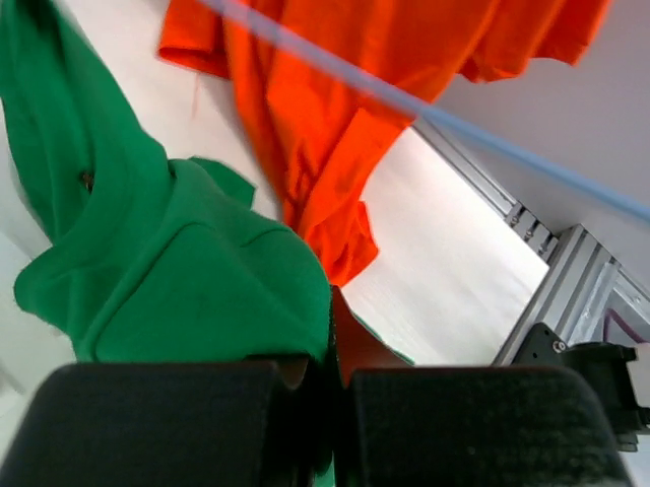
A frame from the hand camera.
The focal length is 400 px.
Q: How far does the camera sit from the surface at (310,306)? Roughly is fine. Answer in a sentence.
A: The estimated depth of the surface at (310,306) from the camera is 11 cm.
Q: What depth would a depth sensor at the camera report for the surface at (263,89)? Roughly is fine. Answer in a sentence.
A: From the lens, the surface at (263,89) is about 45 cm away.
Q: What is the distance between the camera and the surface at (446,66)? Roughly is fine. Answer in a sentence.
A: The distance from the camera to the surface at (446,66) comes out to 38 cm.
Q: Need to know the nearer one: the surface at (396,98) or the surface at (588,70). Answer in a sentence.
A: Looking at the surface at (396,98) and the surface at (588,70), the camera sits closer to the surface at (396,98).
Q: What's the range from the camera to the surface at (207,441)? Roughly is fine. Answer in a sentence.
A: Looking through the camera, the surface at (207,441) is about 3 cm away.
